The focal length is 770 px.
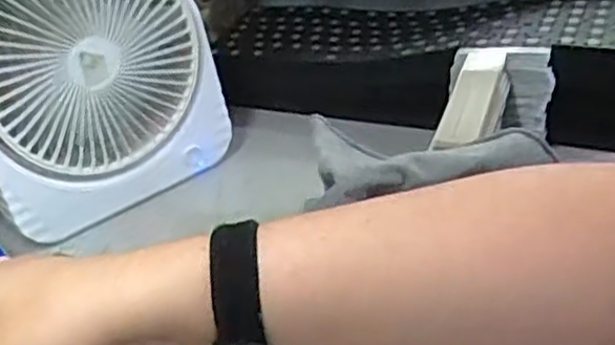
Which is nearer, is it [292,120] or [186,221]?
[186,221]

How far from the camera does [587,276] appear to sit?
1.061ft

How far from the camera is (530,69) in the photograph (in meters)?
0.580

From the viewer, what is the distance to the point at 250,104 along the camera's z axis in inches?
29.03

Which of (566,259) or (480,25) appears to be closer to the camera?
(566,259)

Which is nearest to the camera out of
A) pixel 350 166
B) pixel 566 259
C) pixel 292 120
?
pixel 566 259

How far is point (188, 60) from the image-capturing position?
24.00 inches

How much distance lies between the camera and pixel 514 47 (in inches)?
23.36

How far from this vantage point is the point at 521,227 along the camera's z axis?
0.324 m

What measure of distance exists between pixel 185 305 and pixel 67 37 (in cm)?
28.4

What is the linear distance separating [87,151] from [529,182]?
14.03 inches

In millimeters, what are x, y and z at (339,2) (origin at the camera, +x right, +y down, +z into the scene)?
(33, -174, 798)

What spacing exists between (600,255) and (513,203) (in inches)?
1.60

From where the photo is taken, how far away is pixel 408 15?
29.53 inches

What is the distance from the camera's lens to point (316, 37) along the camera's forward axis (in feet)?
2.399

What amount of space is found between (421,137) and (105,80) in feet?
0.907

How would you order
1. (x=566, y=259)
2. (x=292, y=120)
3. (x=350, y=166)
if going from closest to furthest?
(x=566, y=259) → (x=350, y=166) → (x=292, y=120)

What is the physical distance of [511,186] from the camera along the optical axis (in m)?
0.335

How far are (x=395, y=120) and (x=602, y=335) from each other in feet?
1.208

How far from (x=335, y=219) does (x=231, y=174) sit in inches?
12.54

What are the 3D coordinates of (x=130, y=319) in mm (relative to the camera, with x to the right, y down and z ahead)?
(-78, 65, 336)

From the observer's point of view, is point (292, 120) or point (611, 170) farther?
point (292, 120)

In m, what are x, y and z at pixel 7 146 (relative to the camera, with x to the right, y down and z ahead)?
(-0.214, -0.019, 0.544)
